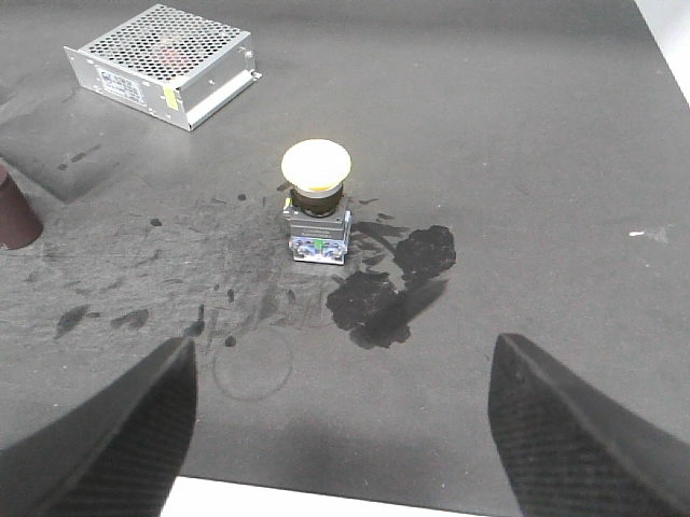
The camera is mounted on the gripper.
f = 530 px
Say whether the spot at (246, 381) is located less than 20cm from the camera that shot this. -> no
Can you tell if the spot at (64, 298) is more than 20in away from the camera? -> no
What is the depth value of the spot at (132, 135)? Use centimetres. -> 43cm
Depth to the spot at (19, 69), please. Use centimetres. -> 50cm
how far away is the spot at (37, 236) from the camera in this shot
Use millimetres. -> 359mm
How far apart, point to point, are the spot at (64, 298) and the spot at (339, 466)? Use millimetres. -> 195mm
